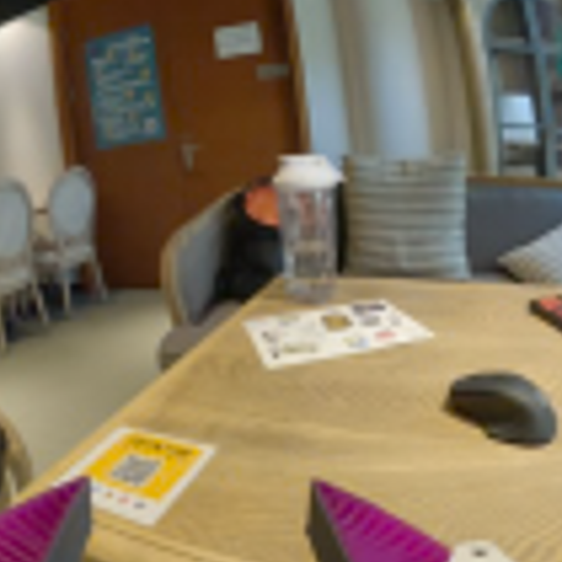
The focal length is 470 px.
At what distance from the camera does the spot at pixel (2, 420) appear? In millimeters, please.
1001mm, roughly.
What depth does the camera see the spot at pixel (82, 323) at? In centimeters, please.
Depth: 304.0cm.
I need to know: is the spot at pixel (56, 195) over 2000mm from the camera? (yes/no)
yes
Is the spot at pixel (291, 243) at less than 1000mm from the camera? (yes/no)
yes
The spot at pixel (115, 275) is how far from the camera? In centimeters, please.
Close to 377.2cm.
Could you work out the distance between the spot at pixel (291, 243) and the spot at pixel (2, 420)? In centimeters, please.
It's about 86.8cm.
